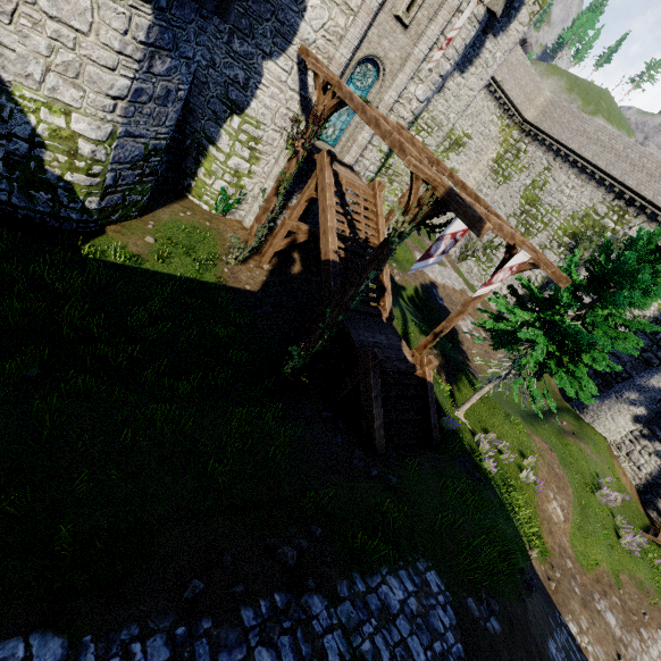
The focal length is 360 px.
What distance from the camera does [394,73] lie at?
15611 mm

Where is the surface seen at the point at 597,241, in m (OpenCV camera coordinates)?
(22.08, -7.38, 29.53)

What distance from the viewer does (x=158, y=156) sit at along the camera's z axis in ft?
41.0

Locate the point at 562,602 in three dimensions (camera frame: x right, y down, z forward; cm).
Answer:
(791, 924, 1221)

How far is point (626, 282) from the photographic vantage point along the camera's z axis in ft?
38.4

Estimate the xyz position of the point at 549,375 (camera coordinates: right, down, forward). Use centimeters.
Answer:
(1839, 374, 3018)

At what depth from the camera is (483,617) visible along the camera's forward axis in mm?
7196

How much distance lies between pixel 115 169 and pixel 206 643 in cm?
1207

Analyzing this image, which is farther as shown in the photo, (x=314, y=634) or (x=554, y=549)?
(x=554, y=549)

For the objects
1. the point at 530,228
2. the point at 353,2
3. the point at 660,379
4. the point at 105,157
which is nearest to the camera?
the point at 105,157

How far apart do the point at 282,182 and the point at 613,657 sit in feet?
65.9

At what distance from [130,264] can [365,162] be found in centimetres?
1232

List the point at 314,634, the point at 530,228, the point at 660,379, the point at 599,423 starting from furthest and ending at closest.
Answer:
1. the point at 530,228
2. the point at 599,423
3. the point at 660,379
4. the point at 314,634

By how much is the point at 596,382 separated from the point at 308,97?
96.4ft

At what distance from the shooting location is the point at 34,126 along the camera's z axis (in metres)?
9.32

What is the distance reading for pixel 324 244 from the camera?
529 inches

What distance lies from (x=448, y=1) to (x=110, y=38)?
1253cm

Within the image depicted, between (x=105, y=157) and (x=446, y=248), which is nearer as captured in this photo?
(x=446, y=248)

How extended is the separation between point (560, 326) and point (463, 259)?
88.2 ft

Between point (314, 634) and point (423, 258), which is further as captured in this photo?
point (423, 258)

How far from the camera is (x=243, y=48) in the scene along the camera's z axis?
13871 mm

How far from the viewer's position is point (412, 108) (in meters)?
17.2

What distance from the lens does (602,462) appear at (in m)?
22.2
